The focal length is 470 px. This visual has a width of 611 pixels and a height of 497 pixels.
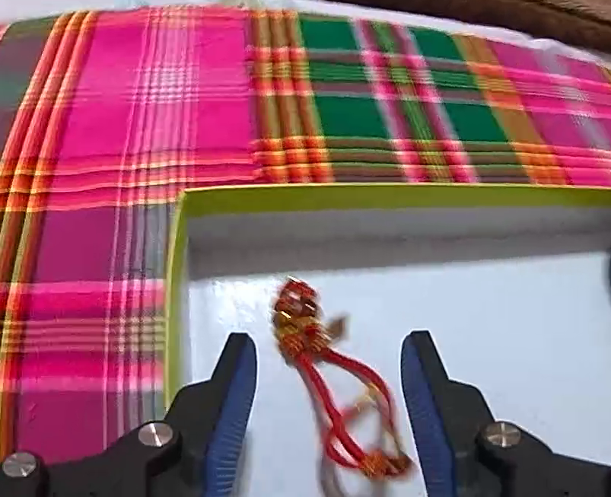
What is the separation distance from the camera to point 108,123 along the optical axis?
20.5 cm

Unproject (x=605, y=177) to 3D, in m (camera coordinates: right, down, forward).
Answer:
(0.187, -0.042, 0.247)

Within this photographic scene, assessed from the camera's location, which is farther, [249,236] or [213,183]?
[213,183]

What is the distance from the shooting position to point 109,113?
0.685ft

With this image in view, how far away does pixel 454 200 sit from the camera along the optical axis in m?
0.18

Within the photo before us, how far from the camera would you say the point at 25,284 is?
15.6 cm

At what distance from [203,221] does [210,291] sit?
2.6 cm

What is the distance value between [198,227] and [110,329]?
0.05 meters

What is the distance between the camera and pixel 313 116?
22.8cm

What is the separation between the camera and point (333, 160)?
0.703ft

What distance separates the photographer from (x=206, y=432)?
0.276ft

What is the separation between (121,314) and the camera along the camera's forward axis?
0.16m

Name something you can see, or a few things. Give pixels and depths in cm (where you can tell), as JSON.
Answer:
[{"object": "red cord bracelet", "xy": [334, 387]}, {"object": "white box", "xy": [486, 208], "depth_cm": 18.4}]

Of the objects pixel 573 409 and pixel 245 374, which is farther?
pixel 573 409

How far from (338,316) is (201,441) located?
94 millimetres

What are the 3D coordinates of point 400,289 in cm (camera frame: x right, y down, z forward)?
(3.7, 1.6, 17.9)

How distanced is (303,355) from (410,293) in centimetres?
5.1

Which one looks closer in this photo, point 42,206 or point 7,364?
point 7,364
